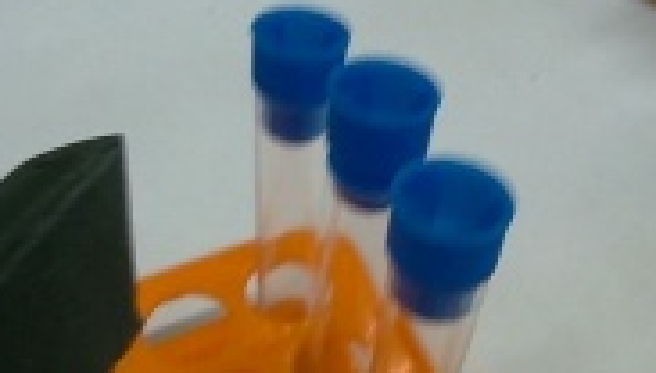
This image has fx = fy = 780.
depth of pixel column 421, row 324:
111 mm
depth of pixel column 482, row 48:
323 mm
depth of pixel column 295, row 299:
167 mm
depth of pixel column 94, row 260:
85 mm
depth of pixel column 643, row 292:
236 mm
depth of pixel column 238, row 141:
274 mm
